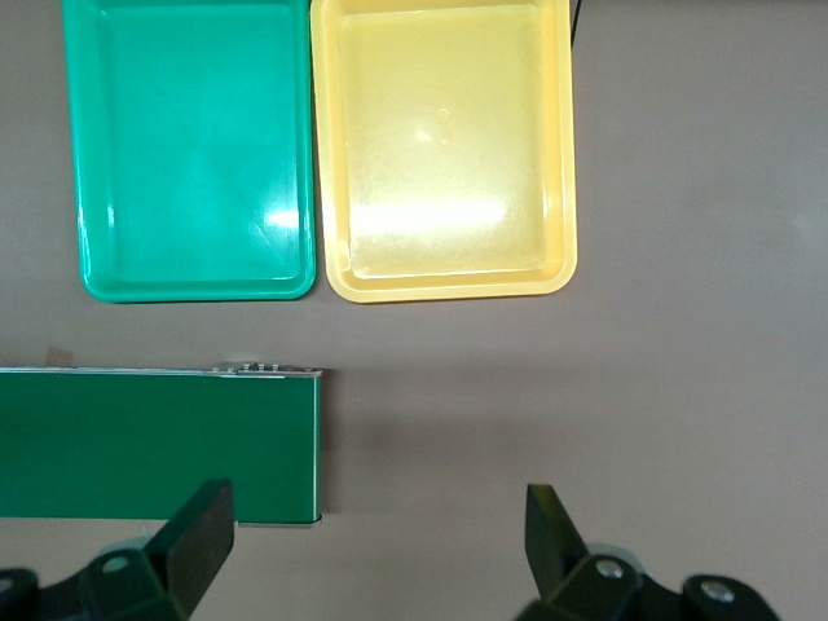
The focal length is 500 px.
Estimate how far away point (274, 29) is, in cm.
53.6
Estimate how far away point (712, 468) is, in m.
0.57
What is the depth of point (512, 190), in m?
0.55
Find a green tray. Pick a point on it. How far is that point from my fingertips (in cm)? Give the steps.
Where the fingertips would meet: at (384, 494), depth ≈ 16.4 cm
Green tray: at (190, 89), depth ≈ 54.1 cm
Ahead = object depth − fingertip depth = 54.1 − 16.4 = 37.7 cm
Right of the fingertips ≈ -23.6 cm
Down from the fingertips ≈ -30.2 cm
Total distance = √(ahead² + right² + down²) = √(37.7² + (-23.6)² + (-30.2)²) = 53.8 cm
